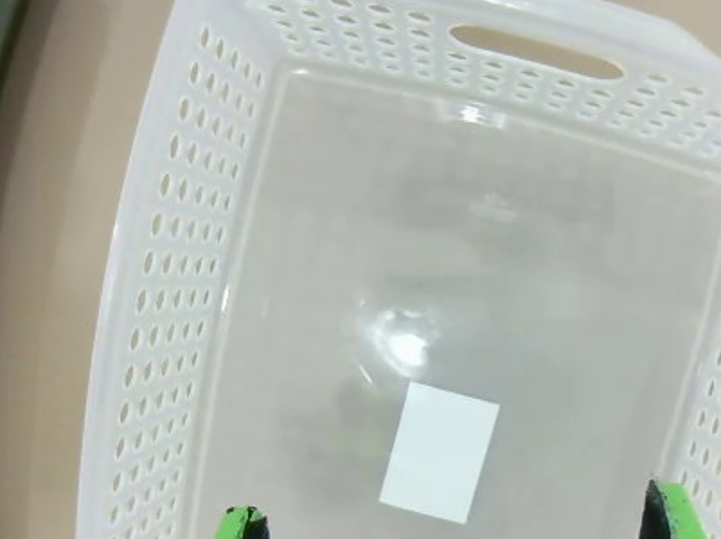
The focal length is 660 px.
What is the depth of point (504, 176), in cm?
24.0
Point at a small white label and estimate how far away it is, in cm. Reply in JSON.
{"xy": [446, 426], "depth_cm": 25.3}
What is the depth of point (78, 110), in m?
0.238
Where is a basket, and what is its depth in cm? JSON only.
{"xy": [477, 256], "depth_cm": 24.4}
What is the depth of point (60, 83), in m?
0.237
